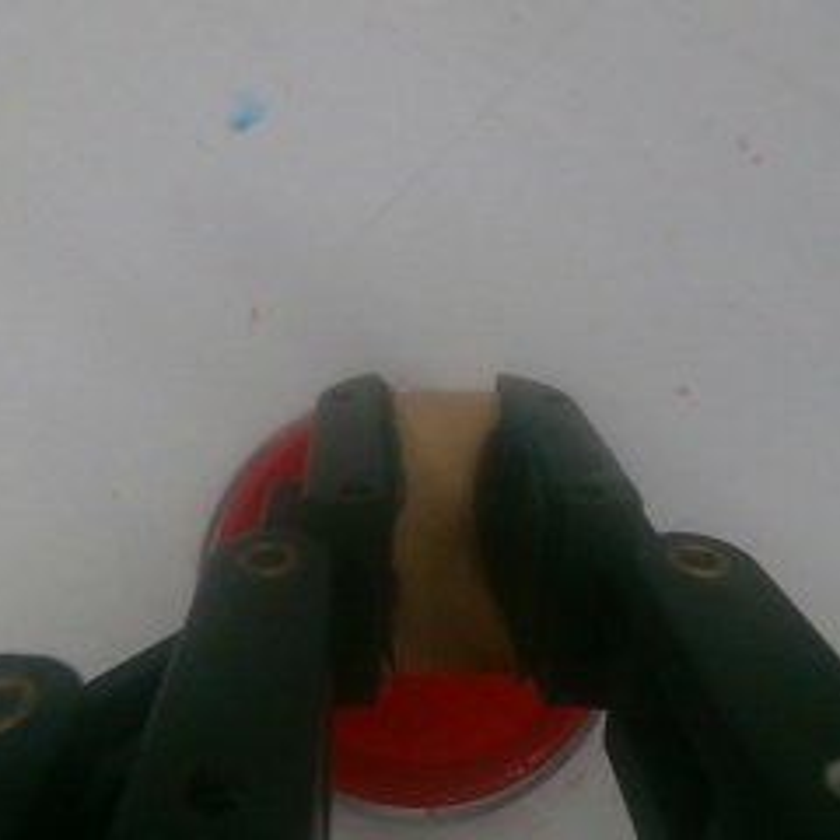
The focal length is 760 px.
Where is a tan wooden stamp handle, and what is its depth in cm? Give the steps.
Pixel: (442, 509)
Edge pixels: (455, 393), (455, 670)
Apparent span = 670 - 393 = 277 px
Physical span ≈ 3.5 cm
Depth = focal length · physical span / apparent span = 760 · 3.5 / 277 = 9.6 cm
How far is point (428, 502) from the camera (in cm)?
9.8
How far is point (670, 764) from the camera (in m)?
0.064
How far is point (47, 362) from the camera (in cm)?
16.6
